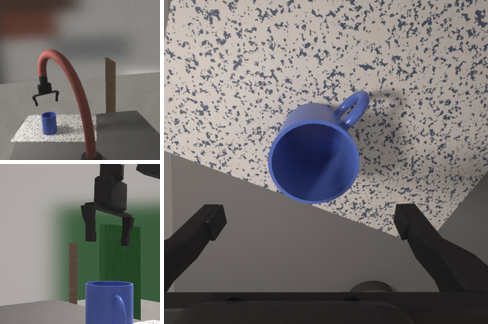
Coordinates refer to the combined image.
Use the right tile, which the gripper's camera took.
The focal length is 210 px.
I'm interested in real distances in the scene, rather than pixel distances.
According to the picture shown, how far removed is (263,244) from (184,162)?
17.0 centimetres

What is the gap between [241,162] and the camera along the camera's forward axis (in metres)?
0.282

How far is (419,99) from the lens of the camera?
0.261 m

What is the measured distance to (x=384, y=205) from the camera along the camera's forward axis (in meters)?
0.321

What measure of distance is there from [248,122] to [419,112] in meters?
0.216

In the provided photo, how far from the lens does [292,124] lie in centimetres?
16.5

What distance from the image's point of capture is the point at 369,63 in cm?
24.2

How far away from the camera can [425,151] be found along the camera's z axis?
290 millimetres

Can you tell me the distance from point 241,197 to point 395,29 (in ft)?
0.946

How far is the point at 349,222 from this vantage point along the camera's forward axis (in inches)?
13.07

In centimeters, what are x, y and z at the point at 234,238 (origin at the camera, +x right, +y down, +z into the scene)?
(-14.4, 12.1, 33.3)

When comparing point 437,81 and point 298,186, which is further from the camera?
point 437,81

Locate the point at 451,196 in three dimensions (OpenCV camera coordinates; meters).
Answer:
(0.191, 0.053, 0.321)

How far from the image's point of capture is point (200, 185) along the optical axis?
11.55 inches

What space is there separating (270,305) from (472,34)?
0.313 m

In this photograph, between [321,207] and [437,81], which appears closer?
[437,81]

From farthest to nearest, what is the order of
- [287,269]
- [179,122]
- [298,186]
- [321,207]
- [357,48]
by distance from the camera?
[287,269] > [321,207] > [179,122] > [357,48] > [298,186]
